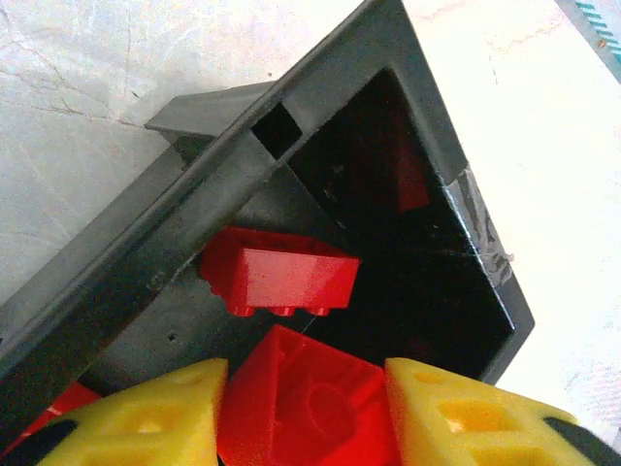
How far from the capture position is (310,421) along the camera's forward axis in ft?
0.246

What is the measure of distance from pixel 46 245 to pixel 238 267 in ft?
0.199

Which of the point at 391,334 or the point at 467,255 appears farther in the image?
the point at 391,334

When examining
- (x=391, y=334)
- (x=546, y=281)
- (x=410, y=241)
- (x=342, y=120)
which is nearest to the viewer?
(x=342, y=120)

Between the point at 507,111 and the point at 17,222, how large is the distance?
24.0 cm

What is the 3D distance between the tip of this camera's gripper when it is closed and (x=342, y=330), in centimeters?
7.0

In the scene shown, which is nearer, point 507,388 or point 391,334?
point 391,334

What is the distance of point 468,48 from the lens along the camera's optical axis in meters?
0.190

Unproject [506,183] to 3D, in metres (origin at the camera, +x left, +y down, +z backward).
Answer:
(-0.126, -0.032, -0.237)

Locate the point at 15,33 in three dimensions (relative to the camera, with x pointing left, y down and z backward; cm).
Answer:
(7.7, -5.3, -10.0)

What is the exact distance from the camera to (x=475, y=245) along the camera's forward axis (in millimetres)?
101

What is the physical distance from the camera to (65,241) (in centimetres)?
11.9

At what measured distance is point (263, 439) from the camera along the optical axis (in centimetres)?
7.0

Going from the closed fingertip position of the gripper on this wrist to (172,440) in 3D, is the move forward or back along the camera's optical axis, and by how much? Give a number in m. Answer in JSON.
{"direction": "back", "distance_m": 0.035}

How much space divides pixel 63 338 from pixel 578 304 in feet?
1.376

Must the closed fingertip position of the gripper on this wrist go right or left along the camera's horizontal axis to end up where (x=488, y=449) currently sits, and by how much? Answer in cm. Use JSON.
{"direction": "right", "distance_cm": 2.6}

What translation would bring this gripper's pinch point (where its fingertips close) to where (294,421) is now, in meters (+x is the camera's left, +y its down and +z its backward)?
(0.003, 0.002, 0.018)

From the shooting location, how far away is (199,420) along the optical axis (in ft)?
0.215

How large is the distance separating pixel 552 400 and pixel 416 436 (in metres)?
0.408

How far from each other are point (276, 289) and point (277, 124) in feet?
0.217

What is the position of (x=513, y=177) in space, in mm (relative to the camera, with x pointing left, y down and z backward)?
(-133, -36, -240)

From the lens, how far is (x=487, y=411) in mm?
69

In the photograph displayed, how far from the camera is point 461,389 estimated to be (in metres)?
0.072

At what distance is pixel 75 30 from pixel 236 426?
0.113 m

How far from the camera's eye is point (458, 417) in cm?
6.9

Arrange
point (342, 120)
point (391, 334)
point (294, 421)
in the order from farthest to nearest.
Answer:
point (391, 334)
point (342, 120)
point (294, 421)
